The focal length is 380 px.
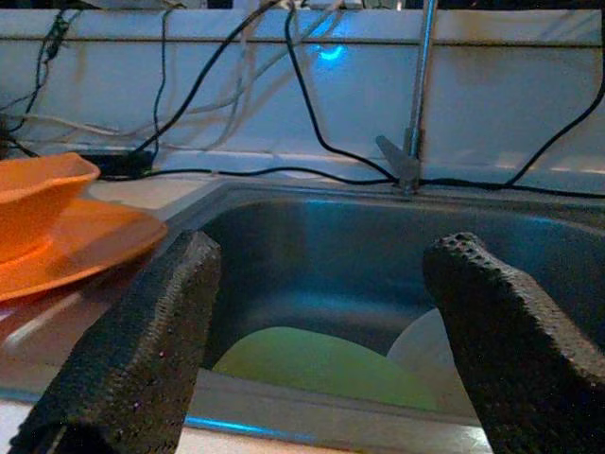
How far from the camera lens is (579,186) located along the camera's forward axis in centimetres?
53.3

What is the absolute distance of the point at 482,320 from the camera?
0.077 metres

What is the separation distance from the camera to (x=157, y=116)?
589 mm

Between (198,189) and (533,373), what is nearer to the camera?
(533,373)

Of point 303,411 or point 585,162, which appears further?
point 585,162

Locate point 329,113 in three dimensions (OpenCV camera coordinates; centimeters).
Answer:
(4.3, -15.7, 55.6)

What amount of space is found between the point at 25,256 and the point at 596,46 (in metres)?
0.652

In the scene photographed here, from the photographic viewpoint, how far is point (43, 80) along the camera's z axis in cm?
60.7

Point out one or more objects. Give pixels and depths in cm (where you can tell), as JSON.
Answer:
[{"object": "white plate", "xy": [429, 350]}, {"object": "green plate", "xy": [318, 364], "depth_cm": 42.7}]

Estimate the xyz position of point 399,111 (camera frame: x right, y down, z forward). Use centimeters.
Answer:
(14.1, -15.6, 54.0)

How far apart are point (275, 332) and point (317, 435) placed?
332 millimetres

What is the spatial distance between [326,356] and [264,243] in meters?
0.160

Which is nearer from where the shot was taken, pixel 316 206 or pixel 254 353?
pixel 254 353

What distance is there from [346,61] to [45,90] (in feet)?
1.588

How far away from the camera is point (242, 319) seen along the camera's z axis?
475 mm

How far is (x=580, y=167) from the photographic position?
53.2 centimetres

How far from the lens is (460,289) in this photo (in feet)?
0.282

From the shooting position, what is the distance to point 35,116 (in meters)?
0.630
